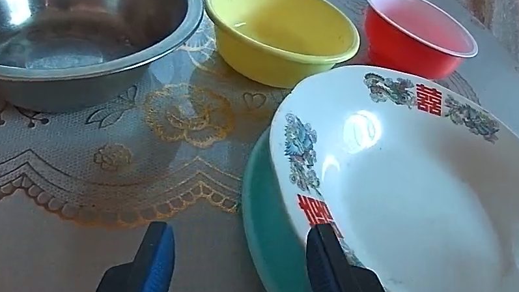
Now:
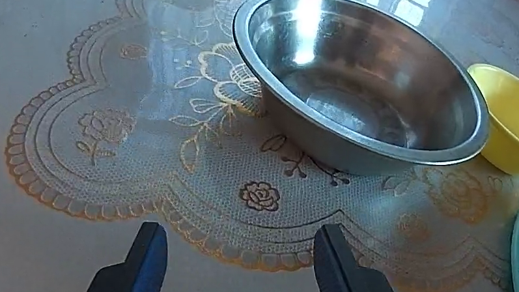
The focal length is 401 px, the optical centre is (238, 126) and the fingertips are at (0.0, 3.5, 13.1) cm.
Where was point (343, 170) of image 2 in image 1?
[42, 111]
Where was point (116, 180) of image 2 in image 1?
out of view
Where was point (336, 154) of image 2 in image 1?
[26, 96]
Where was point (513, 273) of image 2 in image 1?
[243, 194]
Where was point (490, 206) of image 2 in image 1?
[238, 124]
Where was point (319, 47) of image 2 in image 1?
[33, 3]
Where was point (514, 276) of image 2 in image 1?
[244, 196]
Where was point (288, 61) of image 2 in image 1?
[6, 25]
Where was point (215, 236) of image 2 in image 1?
out of view
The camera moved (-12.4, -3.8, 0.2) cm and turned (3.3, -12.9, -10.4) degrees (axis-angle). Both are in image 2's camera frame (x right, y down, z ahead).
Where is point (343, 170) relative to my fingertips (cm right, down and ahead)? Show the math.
Same point in image 1: (42, 111)
Lens distortion: too large to triangulate
Depth ≈ 22.4 cm
Right of the camera ≈ 6.1 cm
Down from the camera ≈ 2.5 cm
From the fingertips = (right, down, depth) − fingertips = (6.1, 2.5, 22.4) − (0.0, 3.5, 13.1) = (6.1, -1.0, 9.3) cm
If I closed now, would that point be between the fingertips? no
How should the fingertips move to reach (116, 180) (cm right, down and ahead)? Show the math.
Same point in image 1: out of view, so can't triangulate
Depth ≈ 19.8 cm
Right of the camera ≈ -6.3 cm
Down from the camera ≈ 2.7 cm
From the fingertips = (right, down, depth) − fingertips = (-6.3, 2.7, 19.8) − (0.0, 3.5, 13.1) = (-6.3, -0.8, 6.7) cm
If I closed now, would that point be between the fingertips? no
